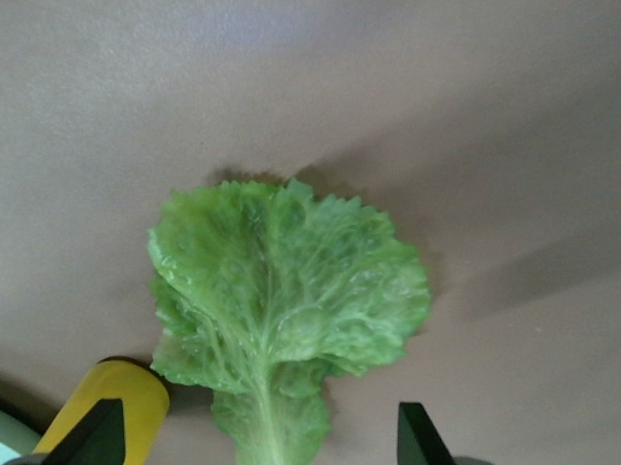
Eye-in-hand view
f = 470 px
Between point [308, 172] and point [174, 359], the one that comes first in depth is point [308, 172].
